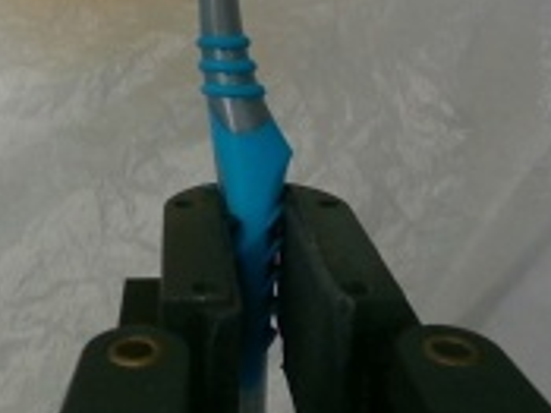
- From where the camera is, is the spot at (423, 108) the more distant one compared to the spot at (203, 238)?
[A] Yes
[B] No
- [A] Yes
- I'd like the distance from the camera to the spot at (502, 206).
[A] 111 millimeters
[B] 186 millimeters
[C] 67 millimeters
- [B] 186 millimeters
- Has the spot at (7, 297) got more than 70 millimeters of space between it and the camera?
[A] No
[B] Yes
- [B] Yes
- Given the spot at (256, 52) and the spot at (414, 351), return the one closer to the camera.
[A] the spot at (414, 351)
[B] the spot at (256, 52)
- [A] the spot at (414, 351)
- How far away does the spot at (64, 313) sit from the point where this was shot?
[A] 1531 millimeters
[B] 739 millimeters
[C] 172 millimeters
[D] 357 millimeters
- [C] 172 millimeters
